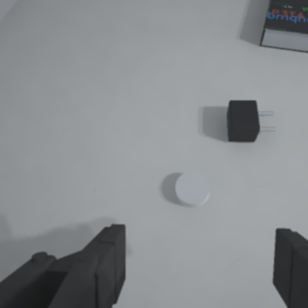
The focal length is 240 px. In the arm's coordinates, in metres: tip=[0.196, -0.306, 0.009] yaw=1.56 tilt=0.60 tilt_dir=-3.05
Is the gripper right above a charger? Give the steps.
Charger: at (245, 120)
Where the gripper would land if it went straight down: (197, 268)
Gap right in the picture ~ 0.045 m
Gap up in the picture ~ 0.121 m
Picture right, in the arm's axes = (cos(yaw), sin(yaw)) = (cos(1.56), sin(1.56)) = (0.011, 1.000)
Picture up, in the arm's axes = (-sin(yaw), cos(yaw)) = (-1.000, 0.011)
Move = gap right * picture right + gap up * picture up = 0.045 * (0.011, 1.000) + 0.121 * (-1.000, 0.011) = (-0.121, 0.046) m
Target = tip + move = (0.196, -0.306) + (-0.121, 0.046) = (0.075, -0.260) m
Distance to move = sqrt((-0.121)**2 + 0.046**2) = 0.129 m
Lined up (within 0.02 m)? 0.129 >= 0.02, so no
